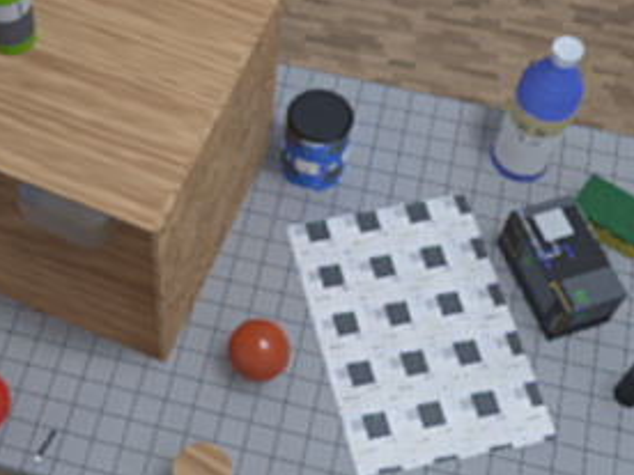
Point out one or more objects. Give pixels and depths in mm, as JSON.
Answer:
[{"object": "sponge", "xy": [616, 216], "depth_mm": 1373}]

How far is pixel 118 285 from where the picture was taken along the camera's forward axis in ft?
4.28

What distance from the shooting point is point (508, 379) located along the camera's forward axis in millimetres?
1302

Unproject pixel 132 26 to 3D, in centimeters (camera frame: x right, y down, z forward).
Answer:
(-17.5, -20.1, 111.5)

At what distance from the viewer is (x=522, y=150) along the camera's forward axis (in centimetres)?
136.6

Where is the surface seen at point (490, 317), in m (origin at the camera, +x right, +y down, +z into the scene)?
(0.185, 0.086, 1.334)

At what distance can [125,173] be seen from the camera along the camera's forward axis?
103.7 centimetres

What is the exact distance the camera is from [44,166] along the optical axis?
3.391 ft

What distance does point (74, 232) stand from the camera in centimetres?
129.9

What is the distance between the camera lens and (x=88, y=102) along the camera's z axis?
3.509 ft

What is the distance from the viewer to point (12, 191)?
4.420 feet
